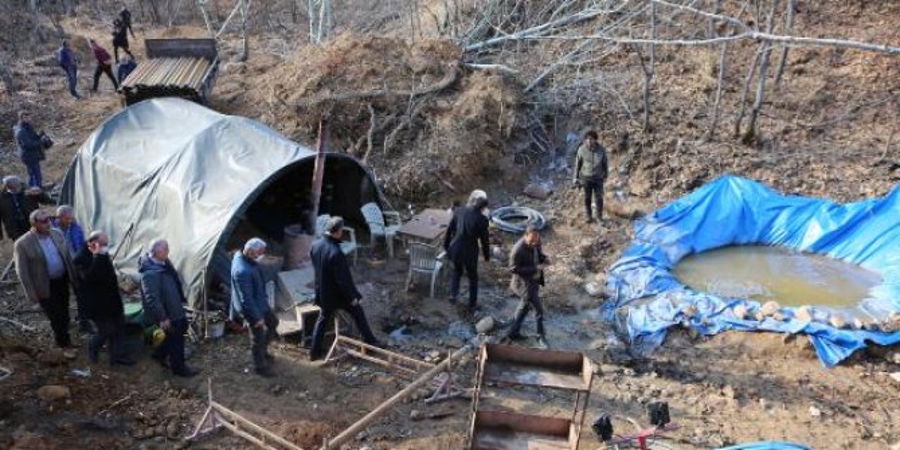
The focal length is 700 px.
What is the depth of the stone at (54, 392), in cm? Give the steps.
Edge pixels: (37, 393), (70, 392)
Real size: about 30.7 cm
Size in pixels = sqrt((70 - 37)^2 + (393 - 392)^2) = 33 px
Depth = focal length * real size / size in pixels = 700 * 30.7 / 33 = 651.2 cm
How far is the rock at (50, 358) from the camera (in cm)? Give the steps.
Edge pixels: (38, 359), (64, 354)
Real size: about 27.4 cm
Size in pixels = sqrt((64 - 38)^2 + (359 - 354)^2) = 26 px
Depth = focal length * real size / size in pixels = 700 * 27.4 / 26 = 737.7 cm
